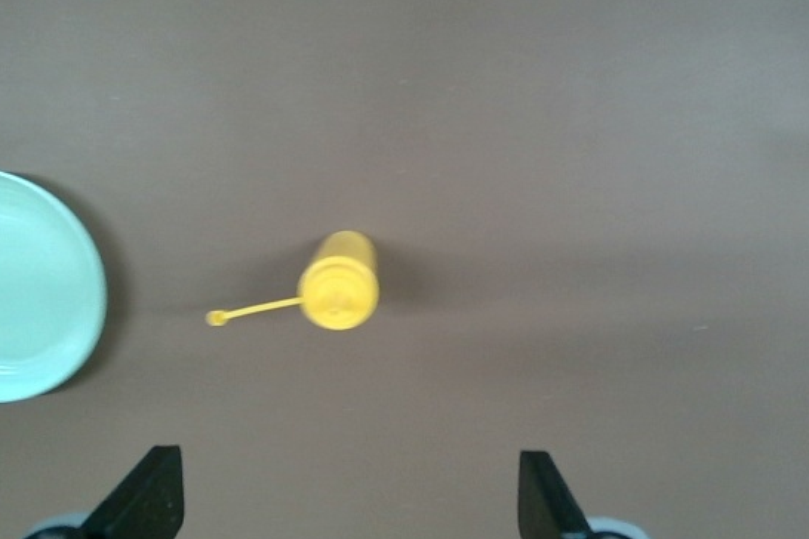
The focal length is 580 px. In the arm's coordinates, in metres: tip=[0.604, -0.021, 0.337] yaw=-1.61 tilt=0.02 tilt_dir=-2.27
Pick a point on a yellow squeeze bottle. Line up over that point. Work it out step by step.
Yellow squeeze bottle: at (338, 285)
Where the gripper would land: (367, 309)
Gap right in the image ≈ -0.018 m
Gap up in the image ≈ 0.017 m
Image right, in the arm's axes = (cos(yaw), sin(yaw)) = (cos(-1.61), sin(-1.61)) = (-0.039, -0.999)
Image up, in the arm's axes = (-sin(yaw), cos(yaw)) = (0.999, -0.039)
Move = gap right · image right + gap up · image up = -0.018 · (-0.039, -0.999) + 0.017 · (0.999, -0.039) = (0.018, 0.017) m
New position = tip + move = (0.604, -0.021) + (0.018, 0.017) = (0.622, -0.004) m
Distance to move = √(0.018² + 0.017²) = 0.025 m
Lined up already (within 0.02 m)? 0.025 ≥ 0.02, so no
